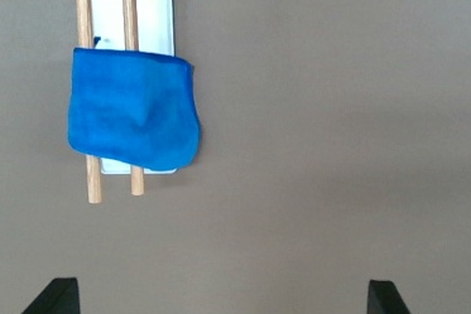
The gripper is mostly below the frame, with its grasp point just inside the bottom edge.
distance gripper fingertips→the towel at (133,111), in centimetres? 40.0
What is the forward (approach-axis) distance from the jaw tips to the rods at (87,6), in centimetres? 35.1
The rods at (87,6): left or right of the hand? left
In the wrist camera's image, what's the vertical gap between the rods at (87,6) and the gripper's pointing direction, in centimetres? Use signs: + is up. +15.4
